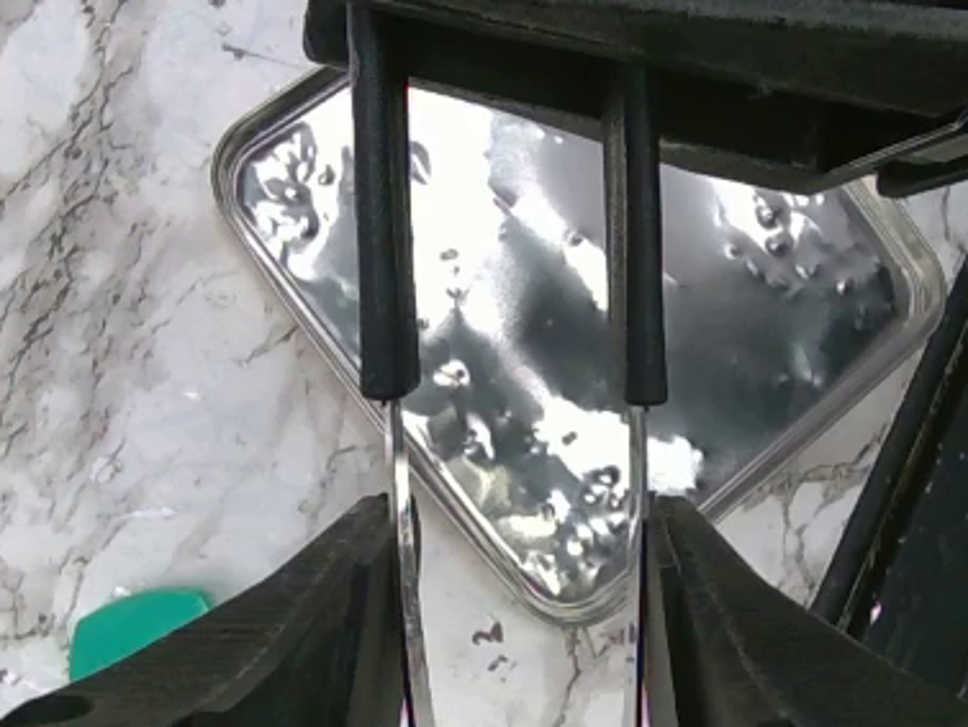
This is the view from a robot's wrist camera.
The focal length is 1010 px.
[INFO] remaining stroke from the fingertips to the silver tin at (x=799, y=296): 0.166 m.
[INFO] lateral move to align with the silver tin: Right: 0.085 m.
